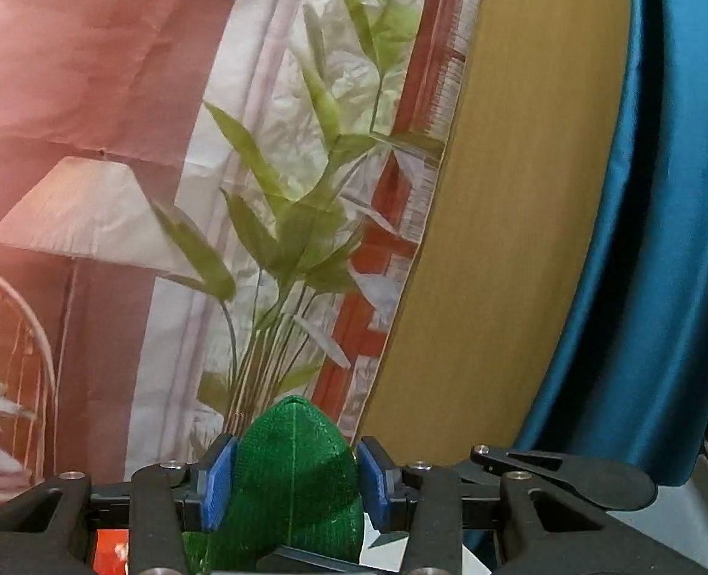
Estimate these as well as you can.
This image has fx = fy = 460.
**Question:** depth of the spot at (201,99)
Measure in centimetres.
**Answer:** 49.5 centimetres

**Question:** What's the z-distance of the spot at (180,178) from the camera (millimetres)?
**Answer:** 507 millimetres

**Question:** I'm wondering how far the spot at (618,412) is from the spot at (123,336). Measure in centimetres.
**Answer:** 71.8 centimetres

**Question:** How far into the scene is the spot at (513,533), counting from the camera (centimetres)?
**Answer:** 7.2 centimetres

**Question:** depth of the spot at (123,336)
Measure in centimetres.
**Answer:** 51.5 centimetres

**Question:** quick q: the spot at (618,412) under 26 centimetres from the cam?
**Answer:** nope

